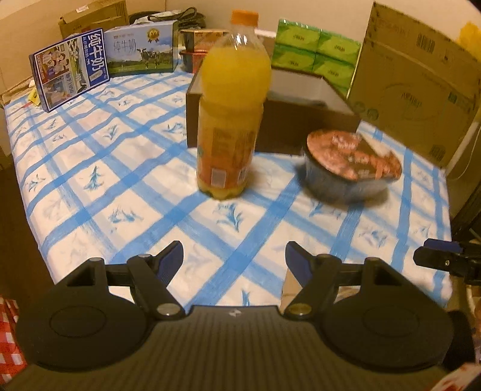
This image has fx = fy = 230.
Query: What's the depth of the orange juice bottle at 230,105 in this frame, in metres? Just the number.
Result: 0.252
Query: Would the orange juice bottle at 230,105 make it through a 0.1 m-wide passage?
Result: yep
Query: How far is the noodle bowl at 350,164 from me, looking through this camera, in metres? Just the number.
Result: 0.321
